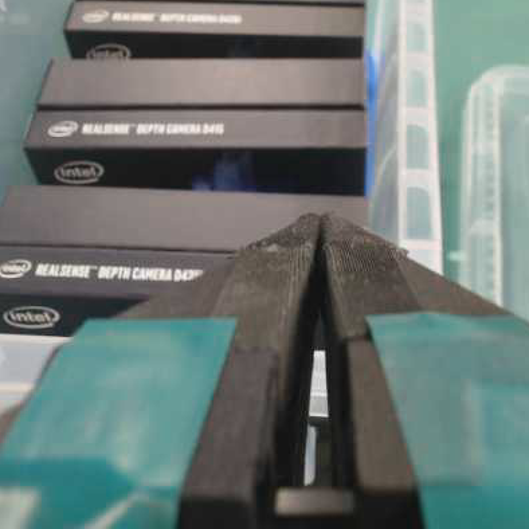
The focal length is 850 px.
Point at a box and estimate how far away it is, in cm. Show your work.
Pixel: (257, 125)
Endpoints: (30, 126), (365, 126)
Apparent size = 365 - 30 = 335 px
Real size ~ 14.3 cm
Depth = focal length * real size / apparent size = 850 * 14.3 / 335 = 36.3 cm
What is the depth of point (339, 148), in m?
0.351
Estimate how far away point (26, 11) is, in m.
0.382
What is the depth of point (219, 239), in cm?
32.1
